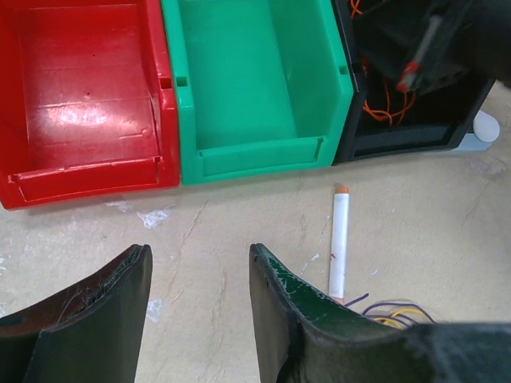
tool tip to the red bin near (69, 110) along axis	0.161 m
fingertip distance (the white stick)	0.197 m
the red bin lateral displacement from the jaws	left: 0.111 m
